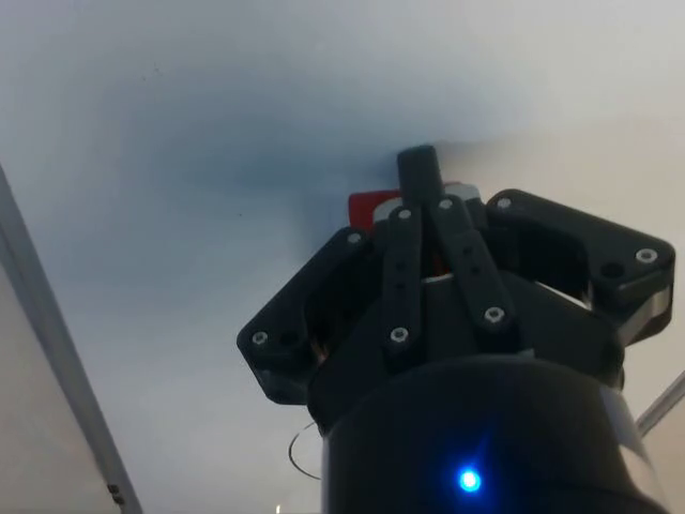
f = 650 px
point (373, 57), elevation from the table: 0 mm
